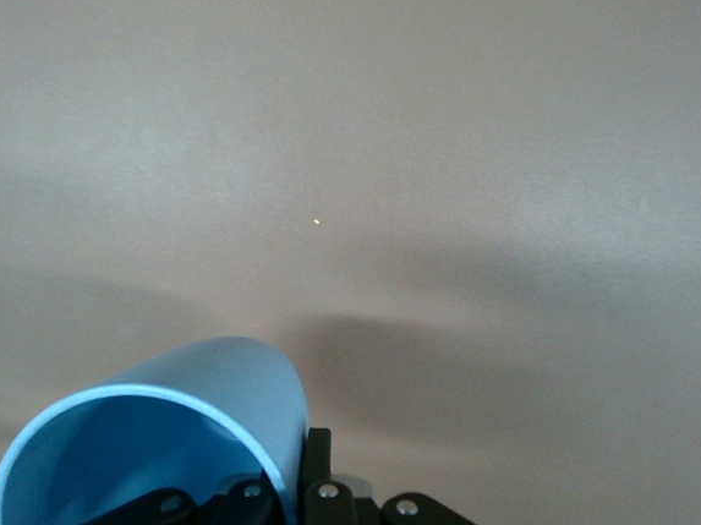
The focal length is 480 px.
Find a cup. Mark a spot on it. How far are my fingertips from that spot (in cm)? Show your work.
Where the fingertips would meet: at (301, 474), depth ≈ 16.4 cm
Cup: at (207, 413), depth ≈ 11.7 cm
Forward = object depth - fingertip depth = 11.7 - 16.4 = -4.7 cm
Right of the fingertips ≈ -2.0 cm
Down from the fingertips ≈ -3.3 cm
Total distance = √(forward² + right² + down²) = √((-4.7)² + (-2.0)² + (-3.3)²) = 6.1 cm
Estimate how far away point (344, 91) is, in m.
0.28
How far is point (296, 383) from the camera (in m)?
0.18
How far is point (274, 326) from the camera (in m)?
0.31
